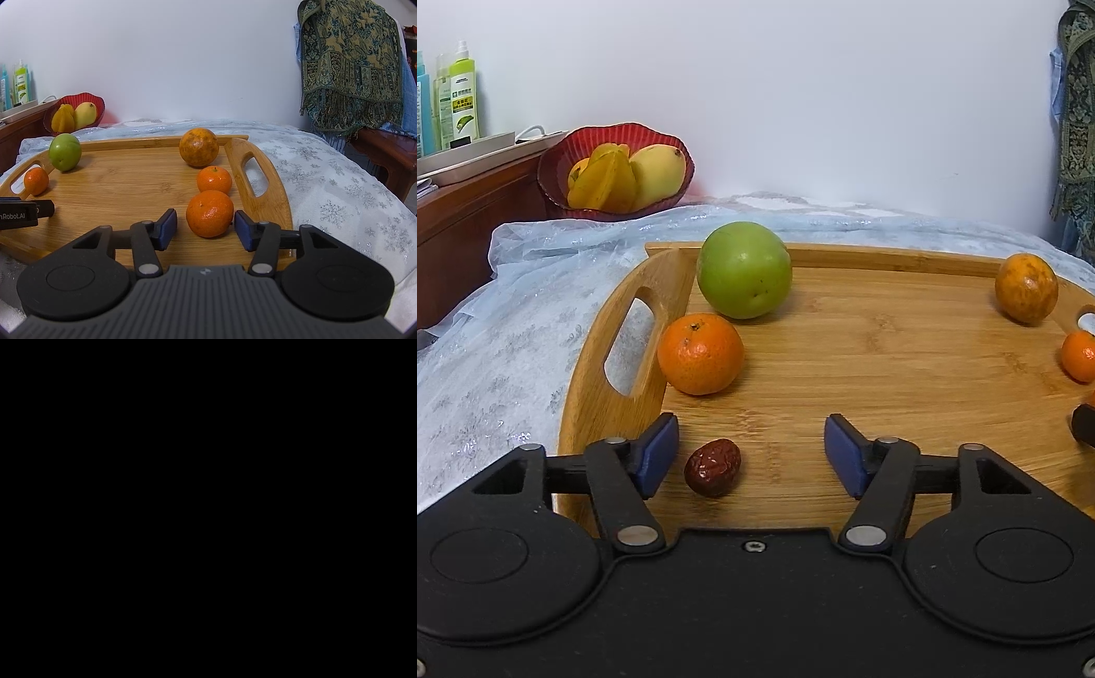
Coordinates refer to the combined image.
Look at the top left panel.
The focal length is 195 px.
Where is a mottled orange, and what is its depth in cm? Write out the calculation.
Position in the image: (199, 147)
Endpoints: (179, 153), (218, 142)
Apparent size = √((218 - 179)² + (153 - 142)²) = 41 px
True size ≈ 5.3 cm
Depth = focal length · true size / apparent size = 195 · 5.3 / 41 = 25.2 cm
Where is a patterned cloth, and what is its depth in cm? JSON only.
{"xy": [349, 65], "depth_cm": 48.6}
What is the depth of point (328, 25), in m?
0.44
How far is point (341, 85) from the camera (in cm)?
50.3
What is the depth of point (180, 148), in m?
0.25
